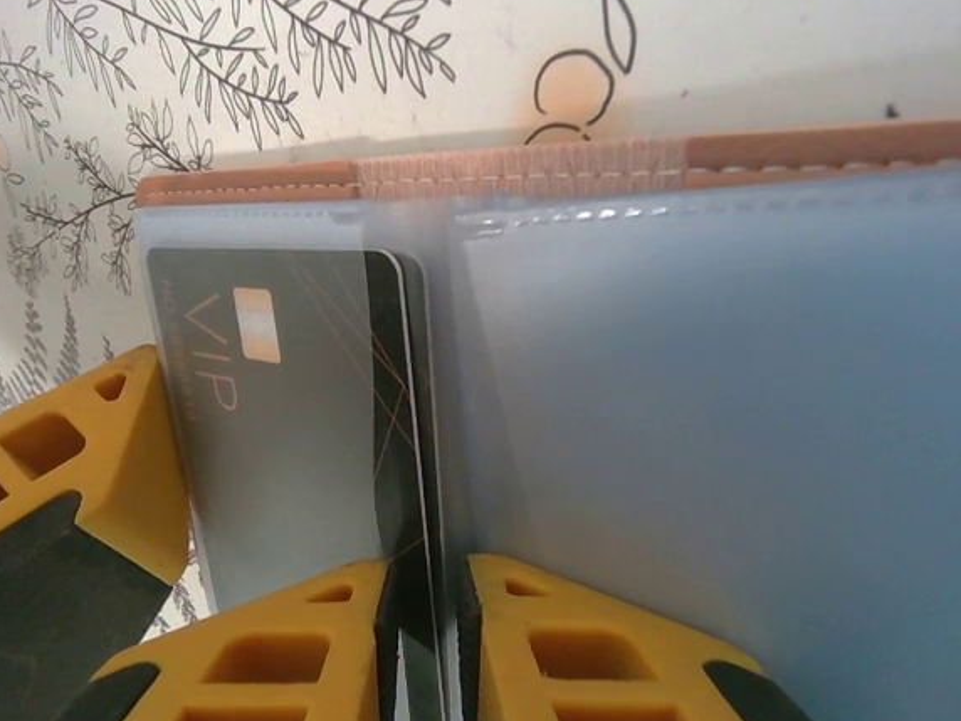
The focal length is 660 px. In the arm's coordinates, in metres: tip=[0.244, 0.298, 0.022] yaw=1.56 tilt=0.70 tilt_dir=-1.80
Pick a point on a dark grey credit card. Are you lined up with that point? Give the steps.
Dark grey credit card: at (291, 402)
Where the gripper would land, going straight down: (429, 589)
Offset right in the picture ≈ -0.023 m
Offset up in the picture ≈ 0.024 m
Picture right, in the arm's axes = (cos(yaw), sin(yaw)) = (cos(1.56), sin(1.56)) = (0.011, 1.000)
Picture up, in the arm's axes = (-sin(yaw), cos(yaw)) = (-1.000, 0.011)
Move = offset right × picture right + offset up × picture up = -0.023 × (0.011, 1.000) + 0.024 × (-1.000, 0.011) = (-0.024, -0.023) m
Target = tip + move = (0.244, 0.298) + (-0.024, -0.023) = (0.220, 0.275) m
Distance to move = √((-0.024)² + (-0.023)²) = 0.033 m
Lined up (within 0.02 m)? 0.033 ≥ 0.02, so no
